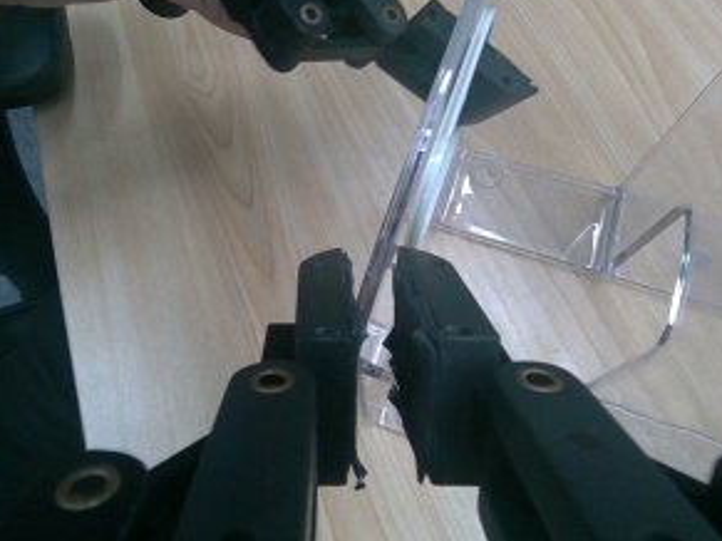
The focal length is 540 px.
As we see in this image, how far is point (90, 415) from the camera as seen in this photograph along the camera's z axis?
230 mm

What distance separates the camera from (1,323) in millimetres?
412

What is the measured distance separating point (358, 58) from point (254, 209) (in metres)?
0.132

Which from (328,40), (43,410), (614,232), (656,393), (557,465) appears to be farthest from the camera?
(43,410)

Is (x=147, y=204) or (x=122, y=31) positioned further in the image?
(x=122, y=31)

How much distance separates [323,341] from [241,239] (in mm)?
194

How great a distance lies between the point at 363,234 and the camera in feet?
0.857

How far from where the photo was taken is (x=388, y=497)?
0.217 metres

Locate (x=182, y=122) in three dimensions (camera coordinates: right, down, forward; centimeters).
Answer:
(-9.8, -8.1, 28.8)

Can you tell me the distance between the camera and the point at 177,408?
0.758 ft

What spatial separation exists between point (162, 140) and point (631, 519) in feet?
0.932

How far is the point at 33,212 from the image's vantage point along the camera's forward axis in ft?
1.261

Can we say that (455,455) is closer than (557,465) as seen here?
No

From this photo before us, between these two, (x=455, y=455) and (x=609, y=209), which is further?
(x=609, y=209)

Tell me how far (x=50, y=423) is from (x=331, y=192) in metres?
0.216

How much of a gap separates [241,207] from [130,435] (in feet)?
0.387

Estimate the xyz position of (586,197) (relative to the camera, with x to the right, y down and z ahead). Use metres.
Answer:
(0.108, -0.035, 0.267)

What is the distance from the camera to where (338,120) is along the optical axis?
0.942 ft

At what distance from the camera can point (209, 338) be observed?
9.55 inches

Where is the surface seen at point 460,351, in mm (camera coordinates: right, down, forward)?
(14, 11, 76)

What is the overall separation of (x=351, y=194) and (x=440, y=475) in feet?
0.662

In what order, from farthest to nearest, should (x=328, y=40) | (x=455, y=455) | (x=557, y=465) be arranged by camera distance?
(x=328, y=40) > (x=455, y=455) > (x=557, y=465)

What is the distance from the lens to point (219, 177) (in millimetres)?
275
